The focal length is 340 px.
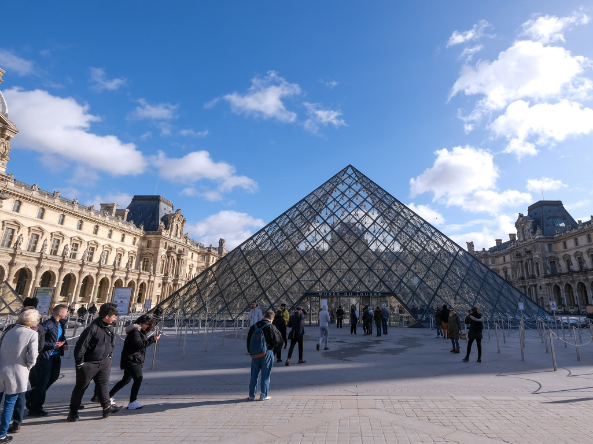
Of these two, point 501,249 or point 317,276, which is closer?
point 317,276

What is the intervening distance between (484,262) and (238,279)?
222 feet

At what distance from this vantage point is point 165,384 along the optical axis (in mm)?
6299

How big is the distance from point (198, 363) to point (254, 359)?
3.93m

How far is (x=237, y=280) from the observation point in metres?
18.8

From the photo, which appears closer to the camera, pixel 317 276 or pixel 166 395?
pixel 166 395

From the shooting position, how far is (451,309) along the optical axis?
10.4 m

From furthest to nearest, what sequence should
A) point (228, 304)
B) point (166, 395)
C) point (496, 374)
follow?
point (228, 304)
point (496, 374)
point (166, 395)

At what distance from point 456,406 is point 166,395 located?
4.38m

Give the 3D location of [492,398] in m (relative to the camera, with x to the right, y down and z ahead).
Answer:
(3.02, 2.70, 5.17)

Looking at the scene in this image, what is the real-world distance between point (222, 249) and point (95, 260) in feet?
112

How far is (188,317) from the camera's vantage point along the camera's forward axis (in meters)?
17.4

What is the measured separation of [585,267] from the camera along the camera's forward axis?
45911mm

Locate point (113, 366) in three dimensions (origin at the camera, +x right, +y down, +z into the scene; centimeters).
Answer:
(-430, 340, 819)

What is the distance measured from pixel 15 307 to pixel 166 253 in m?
41.5

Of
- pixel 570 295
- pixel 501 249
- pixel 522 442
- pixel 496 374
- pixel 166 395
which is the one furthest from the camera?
pixel 501 249

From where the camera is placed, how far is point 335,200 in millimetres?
23009

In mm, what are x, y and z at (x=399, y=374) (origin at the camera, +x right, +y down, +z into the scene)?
(2084, 3080, 6826)

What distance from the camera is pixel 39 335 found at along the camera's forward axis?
443cm

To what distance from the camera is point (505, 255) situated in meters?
63.9

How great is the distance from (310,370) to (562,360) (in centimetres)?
685

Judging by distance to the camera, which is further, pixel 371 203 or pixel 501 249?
pixel 501 249

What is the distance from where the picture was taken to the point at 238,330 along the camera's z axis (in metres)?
16.2
